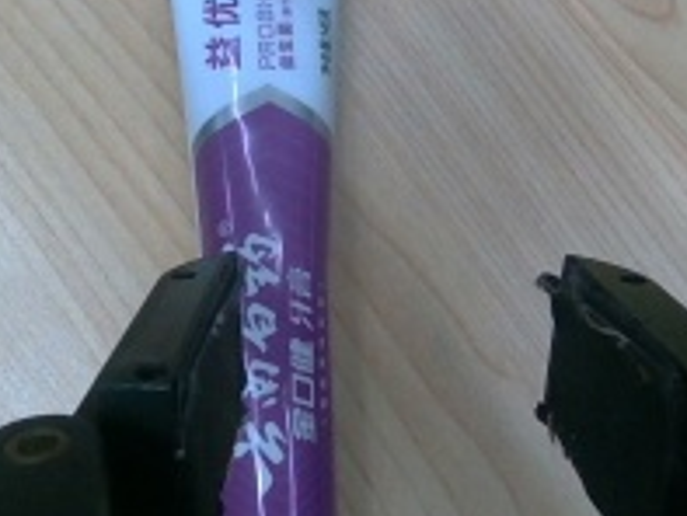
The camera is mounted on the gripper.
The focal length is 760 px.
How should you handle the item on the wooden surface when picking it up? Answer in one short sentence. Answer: Grip it gently across its narrow width so that its contents aren't squeezed out.
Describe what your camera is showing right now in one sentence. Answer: A purple and white toothpaste tube with Chinese lettering lies on a light wood-grain surface, with my two black gripper fingers in the foreground.
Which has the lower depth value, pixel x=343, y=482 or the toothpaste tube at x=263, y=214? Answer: toothpaste tube at x=263, y=214
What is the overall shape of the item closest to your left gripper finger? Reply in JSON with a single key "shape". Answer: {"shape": "long, narrow tube"}
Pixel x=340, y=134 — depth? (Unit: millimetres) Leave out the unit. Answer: 191
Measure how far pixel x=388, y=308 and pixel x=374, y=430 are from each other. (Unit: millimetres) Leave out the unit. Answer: 31
